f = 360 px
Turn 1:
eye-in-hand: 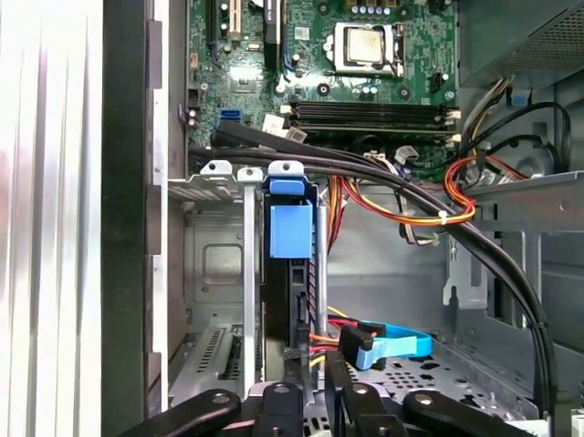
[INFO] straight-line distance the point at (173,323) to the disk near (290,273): 12.4cm.
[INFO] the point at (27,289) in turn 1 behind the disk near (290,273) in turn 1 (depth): 13.5cm.
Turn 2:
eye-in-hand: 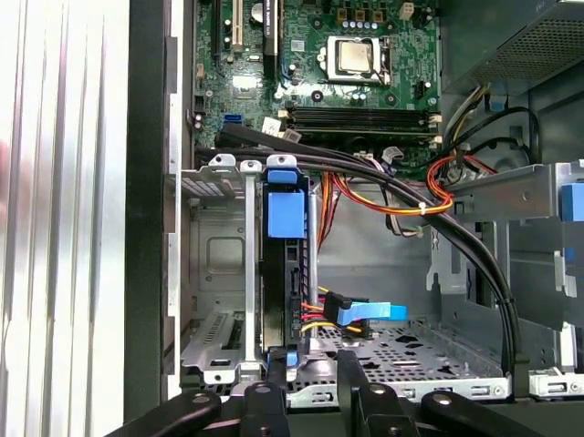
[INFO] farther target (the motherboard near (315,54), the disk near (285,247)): The motherboard.
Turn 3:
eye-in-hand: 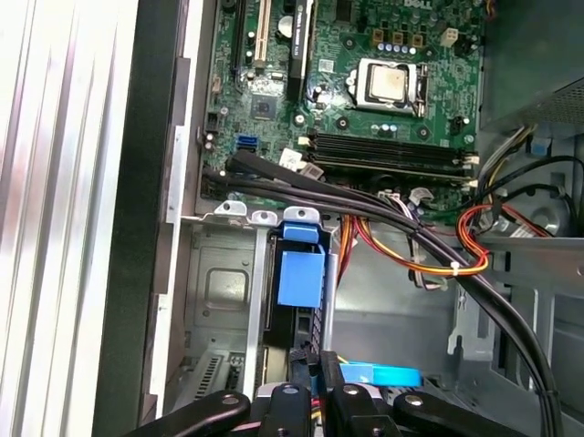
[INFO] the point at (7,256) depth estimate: 31.5cm.
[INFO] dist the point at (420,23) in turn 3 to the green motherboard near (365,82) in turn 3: 8.1cm.
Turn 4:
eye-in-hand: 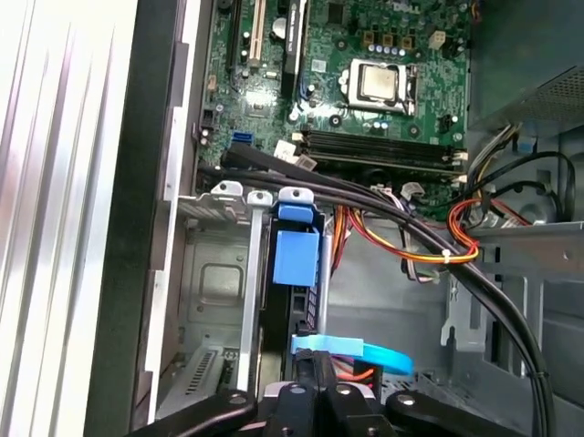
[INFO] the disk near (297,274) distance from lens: 17.7cm.
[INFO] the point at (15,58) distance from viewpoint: 32.6cm.
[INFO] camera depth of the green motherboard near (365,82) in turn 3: 32.1cm.
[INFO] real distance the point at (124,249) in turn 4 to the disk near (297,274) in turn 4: 7.9cm.
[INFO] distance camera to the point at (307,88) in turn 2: 35.5cm.
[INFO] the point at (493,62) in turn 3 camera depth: 33.0cm.
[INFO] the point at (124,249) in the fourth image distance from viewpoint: 15.4cm.
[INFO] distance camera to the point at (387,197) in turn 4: 29.8cm.
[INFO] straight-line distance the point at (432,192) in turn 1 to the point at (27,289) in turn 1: 37.6cm.
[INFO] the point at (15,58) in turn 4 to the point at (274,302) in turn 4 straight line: 34.3cm.
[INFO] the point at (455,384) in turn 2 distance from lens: 20.1cm.
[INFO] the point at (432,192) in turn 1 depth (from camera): 33.1cm.
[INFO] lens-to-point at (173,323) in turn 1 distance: 26.0cm.
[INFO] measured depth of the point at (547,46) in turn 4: 25.6cm.
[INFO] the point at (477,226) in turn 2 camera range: 36.6cm.
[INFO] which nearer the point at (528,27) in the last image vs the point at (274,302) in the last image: The point at (274,302) in the last image.
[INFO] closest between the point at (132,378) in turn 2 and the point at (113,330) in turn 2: The point at (132,378) in turn 2.
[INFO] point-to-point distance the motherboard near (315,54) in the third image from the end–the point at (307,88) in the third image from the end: 3.6cm.
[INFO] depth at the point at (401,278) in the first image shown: 34.5cm.
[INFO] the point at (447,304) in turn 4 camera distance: 28.6cm.
